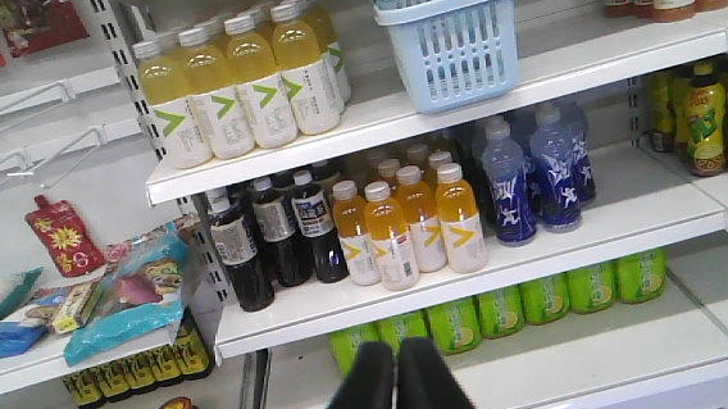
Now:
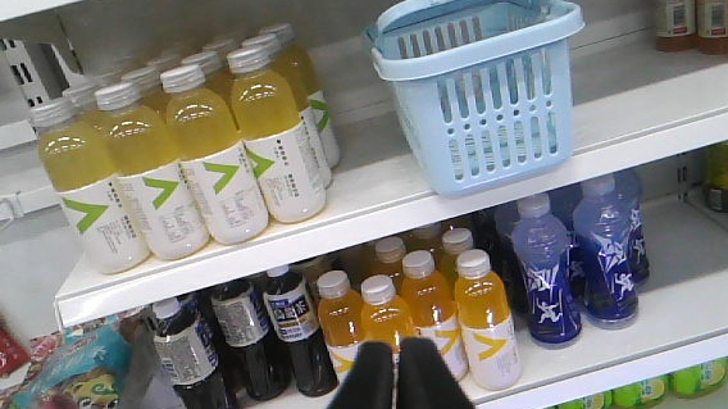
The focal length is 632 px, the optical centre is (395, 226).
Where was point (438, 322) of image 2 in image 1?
[423, 220]
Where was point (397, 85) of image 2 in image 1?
[390, 29]
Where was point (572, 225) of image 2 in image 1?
[529, 150]
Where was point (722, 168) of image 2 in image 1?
[661, 115]
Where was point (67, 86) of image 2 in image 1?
[142, 42]
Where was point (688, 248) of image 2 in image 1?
[631, 178]
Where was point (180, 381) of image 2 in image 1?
[229, 261]
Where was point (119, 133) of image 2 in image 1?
[194, 64]
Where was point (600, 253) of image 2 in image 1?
[549, 170]
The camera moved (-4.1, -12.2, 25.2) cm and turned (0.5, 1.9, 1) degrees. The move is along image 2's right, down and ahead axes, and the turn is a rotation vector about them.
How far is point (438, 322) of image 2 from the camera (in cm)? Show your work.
Same point in image 1: (423, 220)
Lens distortion: small
With the camera's turn undone = (423, 220) rotated by (-0.5, -1.9, -1) degrees = (402, 225)
Parallax in y = 225 − 322 = -97 px
Pixels from centre = 225 − 226 = -1 px
Depth = (focal length × move down − pixels from centre × move ahead) ÷ parallax = (632 × (-12.2) − (-1) × 25.2) ÷ (-97) = (-7710.4 − (-25.2)) ÷ (-97) = -7685.2 ÷ (-97) = 79.2 cm
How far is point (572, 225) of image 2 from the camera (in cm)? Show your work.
Same point in image 1: (529, 150)
Lens distortion: small
With the camera's turn undone = (529, 150) rotated by (-0.5, -1.9, -1) degrees = (506, 154)
Parallax in y = 154 − 225 = -71 px
Pixels from centre = 154 − 226 = -72 px
Depth = (focal length × move down − pixels from centre × move ahead) ÷ parallax = (632 × (-12.2) − (-72) × 25.2) ÷ (-71) = (-7710.4 − (-1814.4)) ÷ (-71) = -5896 ÷ (-71) = 83.0 cm
